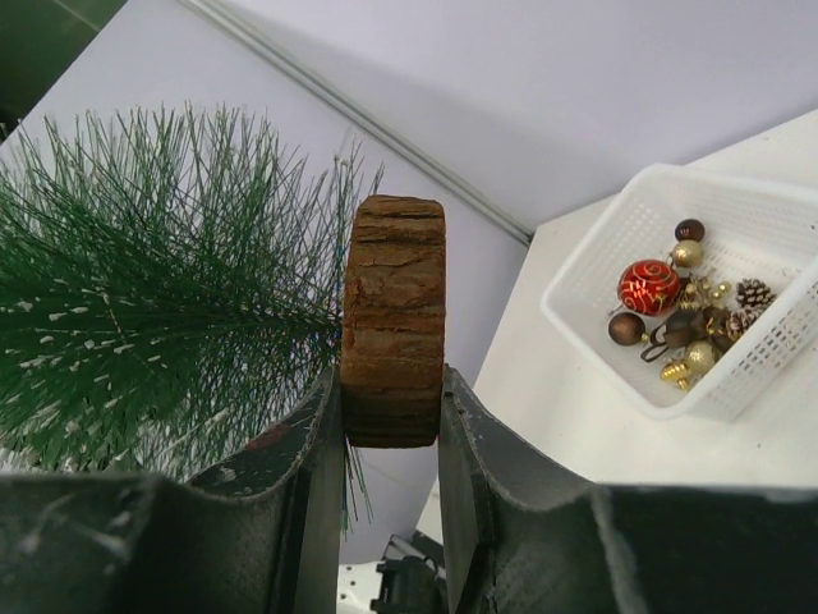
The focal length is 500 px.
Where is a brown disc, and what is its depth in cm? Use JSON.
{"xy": [396, 267], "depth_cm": 12.8}
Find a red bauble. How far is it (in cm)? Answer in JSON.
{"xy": [648, 282], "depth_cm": 64.6}
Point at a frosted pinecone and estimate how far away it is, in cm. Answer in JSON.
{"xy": [745, 314], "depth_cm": 53.0}
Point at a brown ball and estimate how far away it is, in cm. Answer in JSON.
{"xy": [626, 326], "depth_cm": 67.7}
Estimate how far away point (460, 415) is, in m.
0.104
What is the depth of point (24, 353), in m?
0.147
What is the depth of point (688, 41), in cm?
65.3
